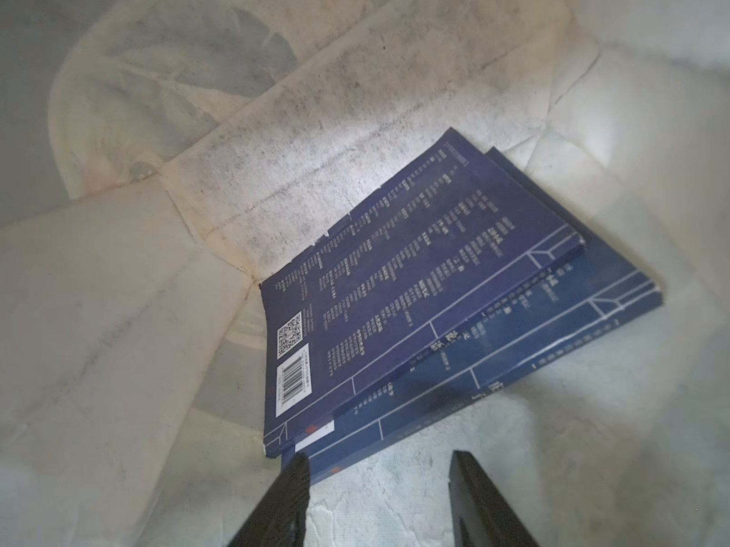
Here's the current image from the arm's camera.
Could you estimate how far point (601, 269) is from the camera in m? Roughly is fine.
0.11 metres
What distance is there between point (391, 147) and point (488, 171) in m? Roughly is fine.
0.07 metres
For point (391, 147) and point (378, 391), which is farther from the camera?
point (391, 147)
What's the depth to point (488, 171) in m? Roughly is fine.
0.15 metres
Which is the more distant of point (412, 27) and point (352, 179)?
point (352, 179)
If you measured straight from point (378, 391) to point (443, 120) with a ruler, what would you get in m? Roughly is fine.
0.15 metres
Point (443, 120) is how far from the camera in m? Roughly is fine.
0.18 metres
